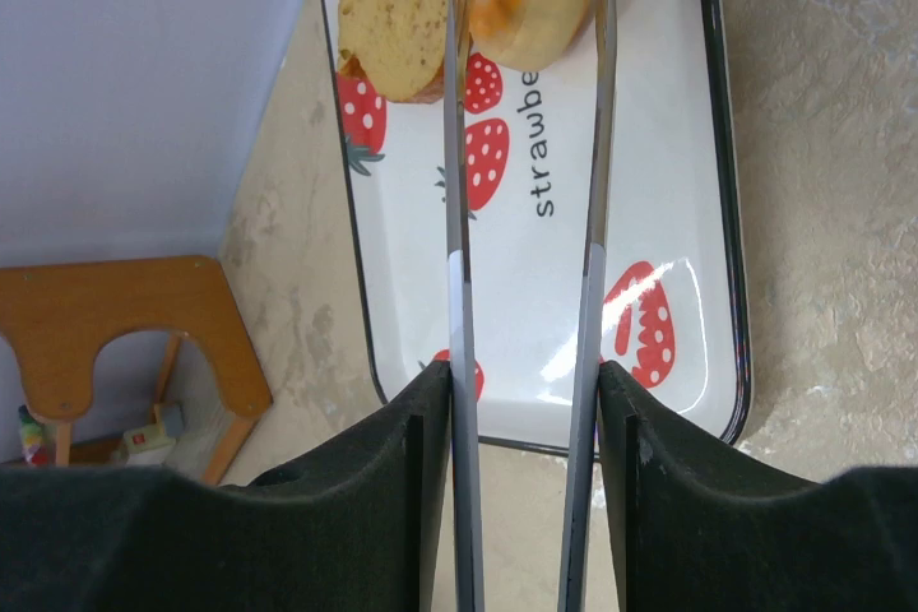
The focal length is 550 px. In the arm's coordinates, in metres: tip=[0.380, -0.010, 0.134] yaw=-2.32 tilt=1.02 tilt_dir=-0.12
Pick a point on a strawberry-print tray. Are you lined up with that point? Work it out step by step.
Strawberry-print tray: pixel (677, 302)
Where the gripper would land if it went straight down: (713, 325)
Gap right in the picture ≈ -0.017 m
Gap up in the picture ≈ 0.008 m
Picture right, in the arm's axes = (cos(yaw), sin(yaw)) = (cos(-2.32), sin(-2.32)) = (-0.681, -0.732)
Picture up, in the arm's axes = (-sin(yaw), cos(yaw)) = (0.732, -0.681)
Move = gap right * picture right + gap up * picture up = -0.017 * (-0.681, -0.732) + 0.008 * (0.732, -0.681) = (0.017, 0.007) m
Target = tip + move = (0.380, -0.010) + (0.017, 0.007) = (0.397, -0.003) m
Length of the move = sqrt(0.017^2 + 0.007^2) = 0.018 m
Lined up (within 0.02 m)? 0.018 < 0.02, so yes
